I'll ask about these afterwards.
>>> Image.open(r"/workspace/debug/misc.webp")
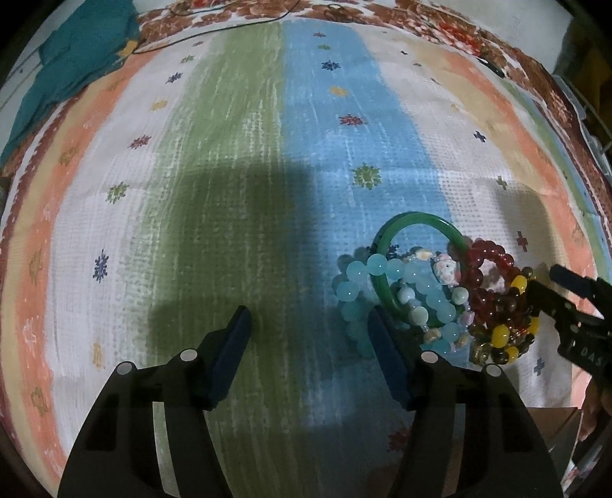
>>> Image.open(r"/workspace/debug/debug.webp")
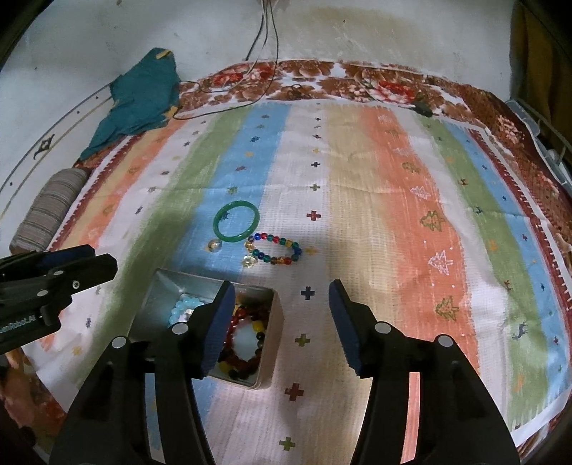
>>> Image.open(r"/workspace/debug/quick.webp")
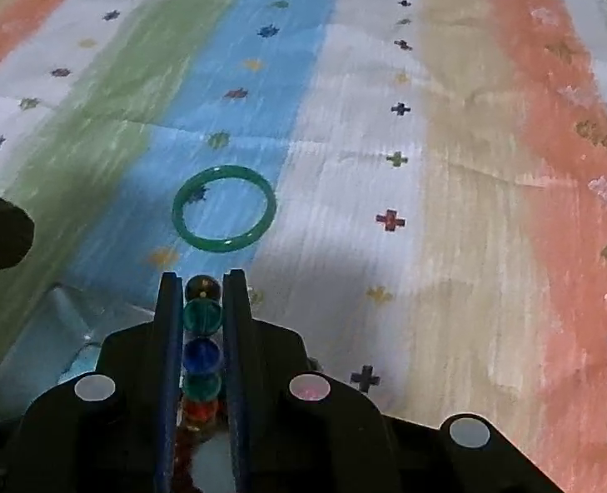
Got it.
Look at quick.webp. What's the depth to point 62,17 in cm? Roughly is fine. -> about 51cm
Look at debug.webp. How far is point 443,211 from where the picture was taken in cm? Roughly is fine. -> about 30cm
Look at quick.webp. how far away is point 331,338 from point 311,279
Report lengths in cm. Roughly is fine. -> about 4cm
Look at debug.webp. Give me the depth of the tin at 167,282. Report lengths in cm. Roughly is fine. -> about 22cm
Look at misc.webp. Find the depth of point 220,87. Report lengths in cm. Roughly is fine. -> about 18cm
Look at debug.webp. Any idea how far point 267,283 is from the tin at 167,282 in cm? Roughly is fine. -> about 12cm
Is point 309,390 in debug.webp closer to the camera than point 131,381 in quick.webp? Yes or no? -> no
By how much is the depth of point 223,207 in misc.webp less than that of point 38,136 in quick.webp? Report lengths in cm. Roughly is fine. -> 25cm
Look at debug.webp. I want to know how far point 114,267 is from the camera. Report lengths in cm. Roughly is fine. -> about 11cm
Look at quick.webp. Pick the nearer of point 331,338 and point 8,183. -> point 331,338
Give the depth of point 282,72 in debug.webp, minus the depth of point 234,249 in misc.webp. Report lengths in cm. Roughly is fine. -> 58cm
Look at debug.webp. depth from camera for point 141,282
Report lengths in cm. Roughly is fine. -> about 27cm
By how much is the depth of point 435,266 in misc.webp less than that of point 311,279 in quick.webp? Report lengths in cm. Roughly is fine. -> 19cm
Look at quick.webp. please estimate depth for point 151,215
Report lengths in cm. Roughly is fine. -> about 35cm
